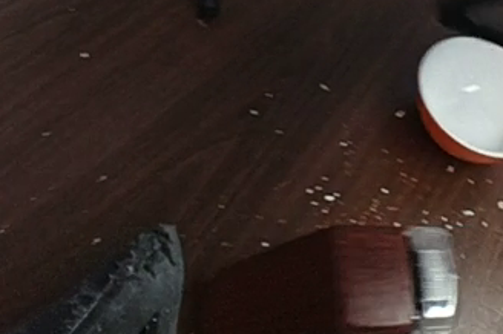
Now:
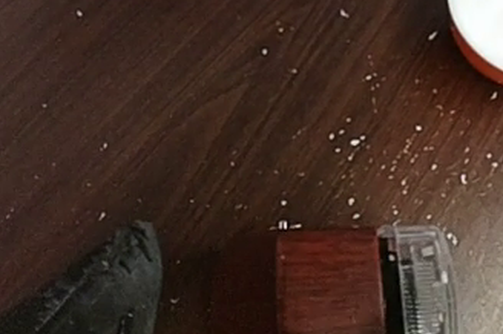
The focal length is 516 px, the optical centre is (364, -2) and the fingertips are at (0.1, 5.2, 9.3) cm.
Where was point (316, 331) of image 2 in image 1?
[364, 295]
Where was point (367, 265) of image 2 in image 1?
[397, 251]
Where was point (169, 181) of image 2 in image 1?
[162, 216]
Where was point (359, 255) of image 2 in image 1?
[391, 243]
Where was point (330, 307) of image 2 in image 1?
[373, 277]
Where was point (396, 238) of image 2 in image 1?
[414, 237]
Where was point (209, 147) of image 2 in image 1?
[200, 190]
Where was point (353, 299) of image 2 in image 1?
[389, 273]
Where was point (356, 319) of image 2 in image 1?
[391, 287]
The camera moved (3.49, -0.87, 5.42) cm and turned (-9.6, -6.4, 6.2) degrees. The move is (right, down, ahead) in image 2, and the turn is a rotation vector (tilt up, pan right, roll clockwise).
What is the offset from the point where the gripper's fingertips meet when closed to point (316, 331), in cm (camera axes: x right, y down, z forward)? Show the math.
Match in image 1: (364, 295)
Lens distortion: large, but it has little effect on this depth
With the camera's turn undone = (364, 295) rotated by (9.6, 6.4, -6.2) degrees = (445, 187)
Shift in y = 187 − 331 = -144 px
Pixels from centre = 187 − (-2) = 189 px
Depth = (focal length × move down − pixels from centre × move ahead) ÷ shift = (516 × (-0.87) − 189 × 5.42) ÷ (-144) = (-448.92 − 1024.38) ÷ (-144) = -1473.3 ÷ (-144) = 10.2 cm
Right of the camera ≈ -1.1 cm
Down from the camera ≈ 7.7 cm
Offset = (right, down, depth) − fingertips = (-1.1, 7.7, 10.2) − (0.1, 5.2, 9.3) = (-1.2, 2.5, 0.9) cm
Would closing now pinch that exact spot? no
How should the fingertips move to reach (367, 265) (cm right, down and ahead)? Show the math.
Match in image 1: (397, 251)
Lens distortion: large, but it has little effect on this depth
With the camera's turn undone = (397, 251) rotated by (9.6, 6.4, -6.2) degrees = (473, 146)
Shift in y = 146 − 265 = -119 px
Pixels from centre = 146 − (-2) = 148 px
Depth = (focal length × move down − pixels from centre × move ahead) ÷ shift = (516 × (-0.87) − 148 × 5.42) ÷ (-119) = (-448.92 − 802.16) ÷ (-119) = -1251.08 ÷ (-119) = 10.5 cm
Right of the camera ≈ 0.1 cm
Down from the camera ≈ 6.0 cm
Offset = (right, down, depth) − fingertips = (0.1, 6.0, 10.5) − (0.1, 5.2, 9.3) = (0.0, 0.8, 1.2) cm
Would closing now pinch that exact spot? maybe
